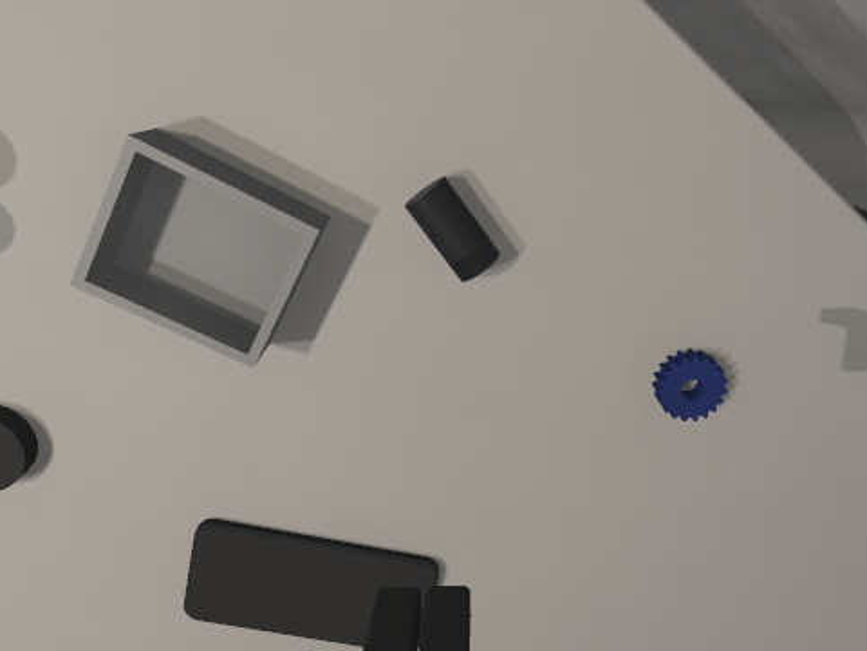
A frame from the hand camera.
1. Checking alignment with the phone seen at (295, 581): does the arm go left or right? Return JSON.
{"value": "left"}
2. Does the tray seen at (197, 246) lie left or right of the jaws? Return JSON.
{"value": "left"}
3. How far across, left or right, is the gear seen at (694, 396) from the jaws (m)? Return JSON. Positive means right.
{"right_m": 0.128}
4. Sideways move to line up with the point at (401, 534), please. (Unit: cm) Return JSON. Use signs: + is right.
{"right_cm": -4.7}
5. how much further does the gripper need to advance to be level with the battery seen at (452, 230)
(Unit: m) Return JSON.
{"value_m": 0.272}
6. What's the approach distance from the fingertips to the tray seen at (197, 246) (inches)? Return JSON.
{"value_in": 11.3}
